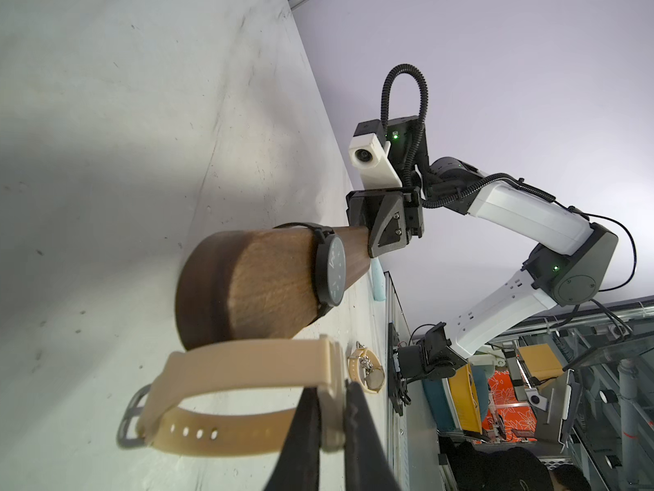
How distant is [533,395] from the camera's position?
35.78 inches

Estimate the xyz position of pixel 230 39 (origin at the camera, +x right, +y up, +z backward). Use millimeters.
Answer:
(-107, 217, -309)

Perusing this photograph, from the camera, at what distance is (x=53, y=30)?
141 mm

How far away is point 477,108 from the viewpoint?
0.661 meters

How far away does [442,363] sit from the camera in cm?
56.4

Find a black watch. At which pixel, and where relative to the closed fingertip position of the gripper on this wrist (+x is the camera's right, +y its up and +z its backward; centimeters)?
(333, 272), offset (0.1, 3.4, -7.4)

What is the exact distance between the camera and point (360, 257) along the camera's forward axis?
0.281 m

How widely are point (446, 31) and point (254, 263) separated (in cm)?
74.4

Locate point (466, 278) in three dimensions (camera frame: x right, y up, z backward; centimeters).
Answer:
(44.3, -9.7, -86.1)

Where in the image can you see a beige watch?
[238,373]

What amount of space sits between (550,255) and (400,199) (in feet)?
0.980

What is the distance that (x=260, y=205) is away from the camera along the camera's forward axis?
282 mm

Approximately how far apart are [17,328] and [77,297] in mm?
21

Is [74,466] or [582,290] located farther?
[582,290]

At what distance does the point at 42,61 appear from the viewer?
0.133 meters

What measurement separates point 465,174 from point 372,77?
41.1 cm

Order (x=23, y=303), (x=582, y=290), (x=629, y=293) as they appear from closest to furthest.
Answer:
(x=23, y=303), (x=582, y=290), (x=629, y=293)

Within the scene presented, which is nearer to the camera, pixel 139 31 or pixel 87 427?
pixel 87 427

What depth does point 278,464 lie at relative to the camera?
6.4 centimetres
